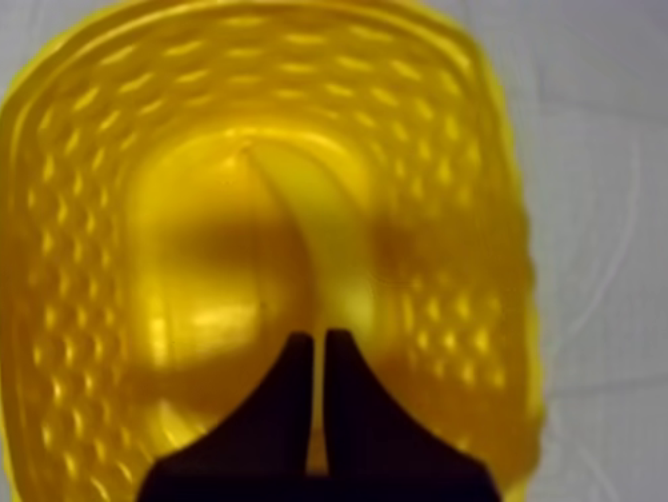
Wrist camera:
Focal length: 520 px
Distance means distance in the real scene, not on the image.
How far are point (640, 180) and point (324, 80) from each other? 21.3 centimetres
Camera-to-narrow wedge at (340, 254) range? 25.6 centimetres
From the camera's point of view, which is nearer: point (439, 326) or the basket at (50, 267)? The basket at (50, 267)
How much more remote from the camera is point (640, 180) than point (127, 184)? 5.0 centimetres
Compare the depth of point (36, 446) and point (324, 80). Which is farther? Point (324, 80)
